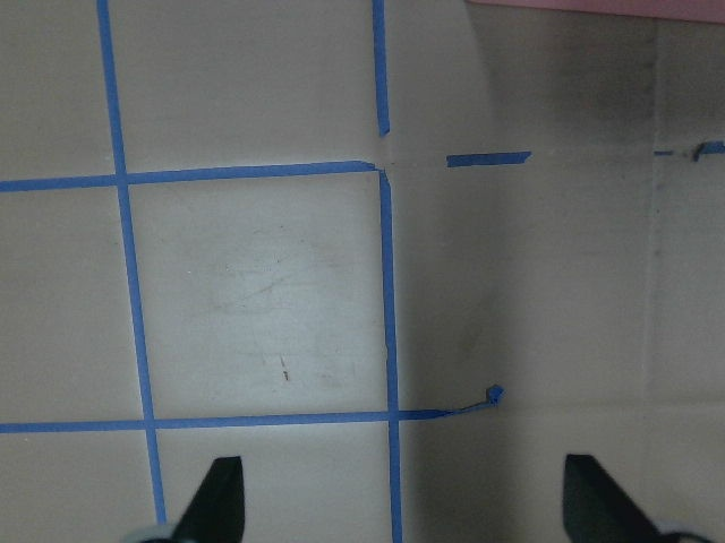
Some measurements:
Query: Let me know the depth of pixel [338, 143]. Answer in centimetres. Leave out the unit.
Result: 47.0
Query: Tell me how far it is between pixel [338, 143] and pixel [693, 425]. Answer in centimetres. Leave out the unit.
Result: 43.6
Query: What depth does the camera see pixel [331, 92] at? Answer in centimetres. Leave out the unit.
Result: 46.3
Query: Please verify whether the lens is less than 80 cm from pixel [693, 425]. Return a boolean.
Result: True
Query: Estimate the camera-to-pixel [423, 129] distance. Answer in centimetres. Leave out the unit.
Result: 46.6
